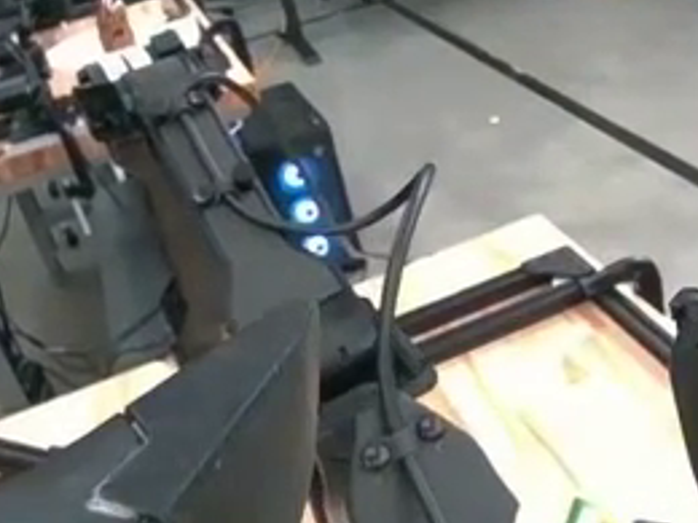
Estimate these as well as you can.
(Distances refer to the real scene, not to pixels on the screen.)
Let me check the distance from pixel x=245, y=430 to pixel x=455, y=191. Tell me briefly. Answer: Looks like 288 cm.
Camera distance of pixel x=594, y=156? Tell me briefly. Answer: Around 289 cm.
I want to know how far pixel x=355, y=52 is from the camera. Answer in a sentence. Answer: Pixel x=355, y=52 sits about 440 cm away.
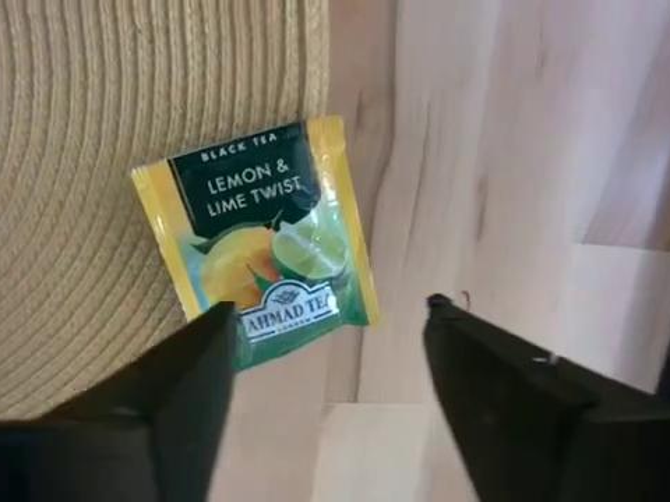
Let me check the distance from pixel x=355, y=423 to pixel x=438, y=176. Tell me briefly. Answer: Looks like 10 cm.
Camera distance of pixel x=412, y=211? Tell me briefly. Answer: Around 16 cm.
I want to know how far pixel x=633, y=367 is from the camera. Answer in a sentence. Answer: Pixel x=633, y=367 sits about 19 cm away.
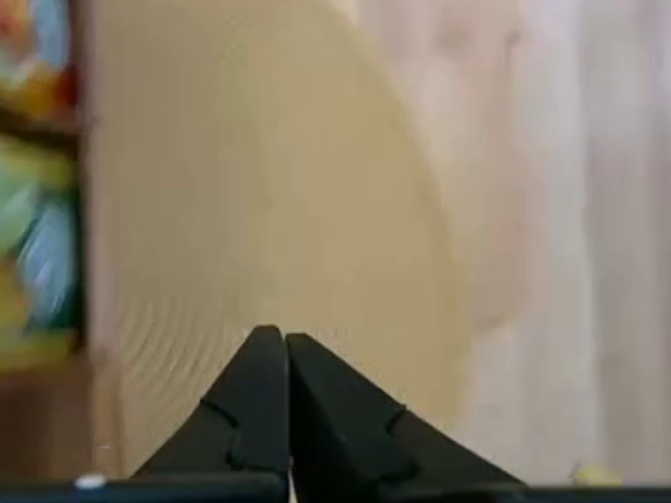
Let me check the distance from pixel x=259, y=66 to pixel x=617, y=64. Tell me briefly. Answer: Looks like 22 cm.
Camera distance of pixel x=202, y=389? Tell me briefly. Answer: Around 23 cm.
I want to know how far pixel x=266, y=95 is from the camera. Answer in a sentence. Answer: Pixel x=266, y=95 sits about 27 cm away.
